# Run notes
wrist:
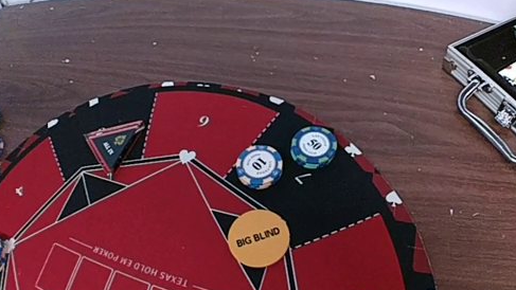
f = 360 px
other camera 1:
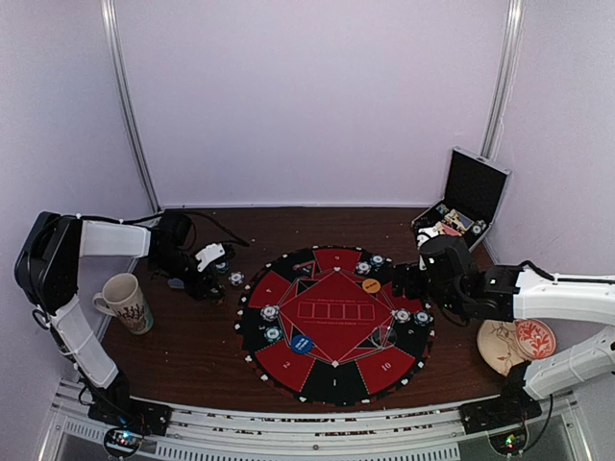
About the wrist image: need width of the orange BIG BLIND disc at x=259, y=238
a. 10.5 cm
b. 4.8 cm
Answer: b
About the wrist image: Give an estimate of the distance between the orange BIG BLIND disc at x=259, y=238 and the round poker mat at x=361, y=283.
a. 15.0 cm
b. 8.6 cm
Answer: b
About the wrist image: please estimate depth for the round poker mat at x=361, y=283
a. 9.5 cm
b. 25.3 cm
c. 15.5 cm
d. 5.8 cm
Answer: b
